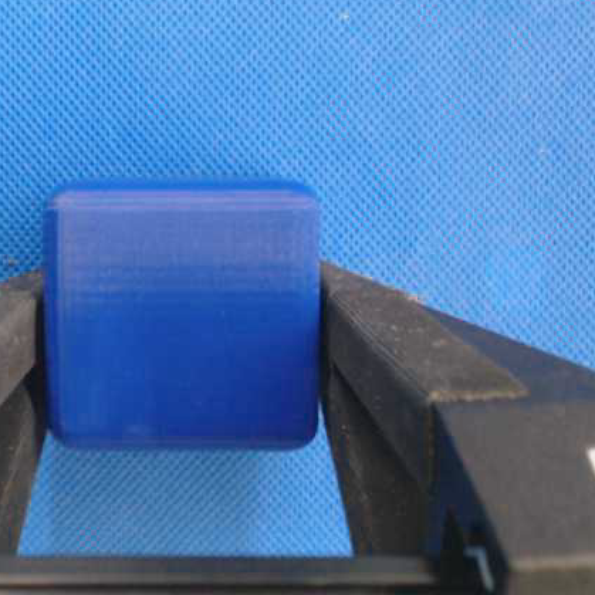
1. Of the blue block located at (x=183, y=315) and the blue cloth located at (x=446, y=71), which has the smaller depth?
That would be the blue block.
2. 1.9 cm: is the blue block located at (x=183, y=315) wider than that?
Yes
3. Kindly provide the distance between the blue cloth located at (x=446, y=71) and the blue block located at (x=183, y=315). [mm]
Approximately 74 mm.
